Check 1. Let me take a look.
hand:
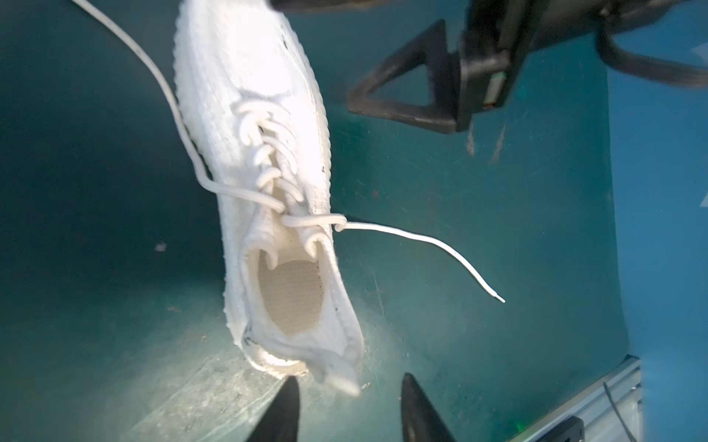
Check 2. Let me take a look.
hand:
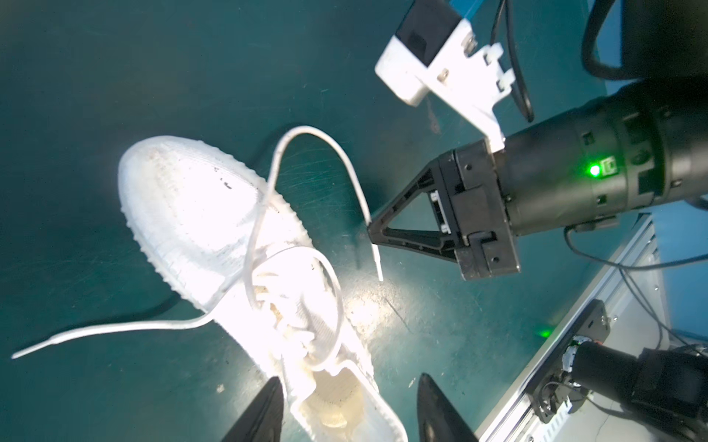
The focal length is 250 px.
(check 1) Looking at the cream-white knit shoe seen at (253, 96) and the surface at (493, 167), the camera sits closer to the cream-white knit shoe seen at (253, 96).
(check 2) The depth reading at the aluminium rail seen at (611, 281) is 42.2 centimetres.
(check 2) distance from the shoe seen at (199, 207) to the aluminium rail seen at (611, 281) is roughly 61.0 centimetres
